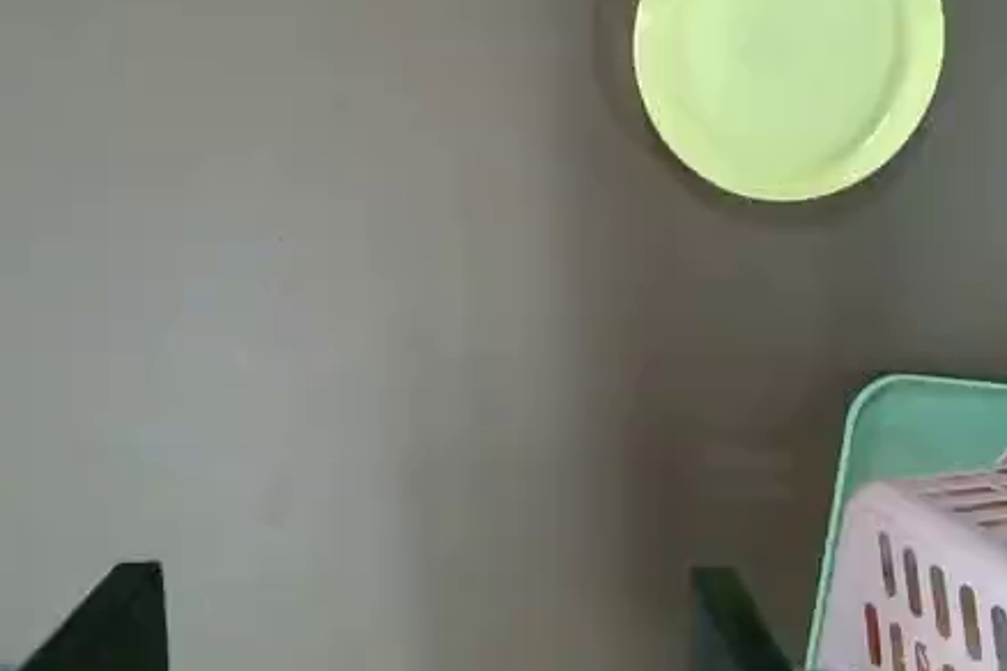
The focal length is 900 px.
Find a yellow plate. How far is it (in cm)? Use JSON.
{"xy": [789, 24], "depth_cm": 53.8}
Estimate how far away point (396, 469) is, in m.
0.573
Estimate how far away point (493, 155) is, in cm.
55.0
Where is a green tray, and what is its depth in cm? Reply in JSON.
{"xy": [913, 426], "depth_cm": 57.1}
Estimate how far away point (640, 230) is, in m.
0.557
